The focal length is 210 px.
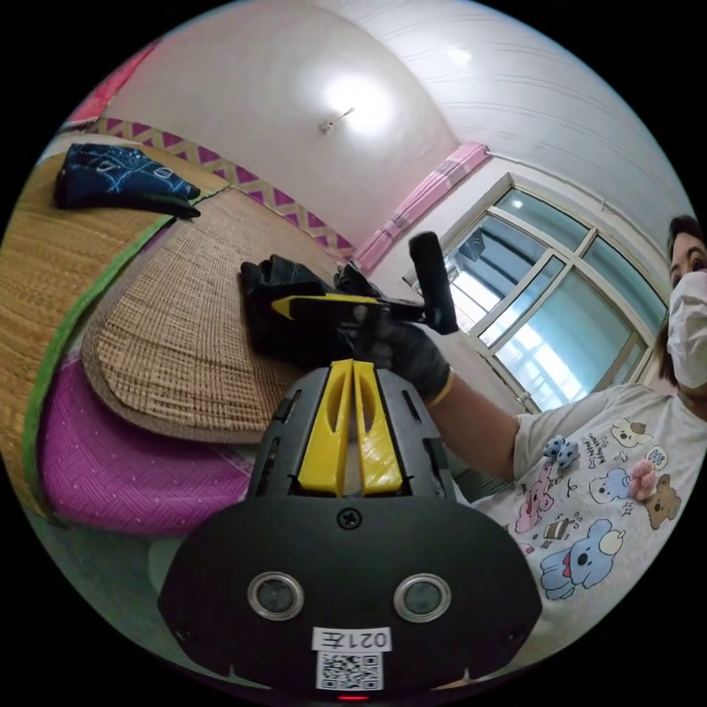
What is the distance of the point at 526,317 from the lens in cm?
131.2

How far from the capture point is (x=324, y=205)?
1.792 metres

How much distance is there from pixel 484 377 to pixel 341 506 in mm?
1567

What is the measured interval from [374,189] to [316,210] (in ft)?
2.247

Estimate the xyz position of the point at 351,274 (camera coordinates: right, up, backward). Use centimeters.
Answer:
(-2.6, 33.5, -77.6)

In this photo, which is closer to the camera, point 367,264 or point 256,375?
point 256,375

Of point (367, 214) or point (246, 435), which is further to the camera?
point (367, 214)

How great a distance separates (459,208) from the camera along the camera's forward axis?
5.401 feet

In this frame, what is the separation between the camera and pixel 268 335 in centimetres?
24.2

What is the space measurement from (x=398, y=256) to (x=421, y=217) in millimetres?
558

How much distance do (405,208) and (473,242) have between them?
91.0cm

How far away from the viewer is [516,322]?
1.358m

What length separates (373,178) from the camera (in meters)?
1.701

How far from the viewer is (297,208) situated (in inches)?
66.84

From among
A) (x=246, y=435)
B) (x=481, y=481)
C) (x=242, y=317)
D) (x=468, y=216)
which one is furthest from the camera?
(x=468, y=216)

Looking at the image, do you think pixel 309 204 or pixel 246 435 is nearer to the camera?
pixel 246 435

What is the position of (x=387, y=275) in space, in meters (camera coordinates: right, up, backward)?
(0.308, 0.881, -2.050)

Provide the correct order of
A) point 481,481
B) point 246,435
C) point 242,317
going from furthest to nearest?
1. point 481,481
2. point 242,317
3. point 246,435

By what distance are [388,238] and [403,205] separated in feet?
1.424

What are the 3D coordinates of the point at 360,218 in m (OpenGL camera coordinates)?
(0.026, 1.598, -2.035)

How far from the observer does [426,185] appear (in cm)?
171.3

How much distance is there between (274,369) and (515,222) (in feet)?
7.800

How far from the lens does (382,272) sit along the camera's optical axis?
6.890ft
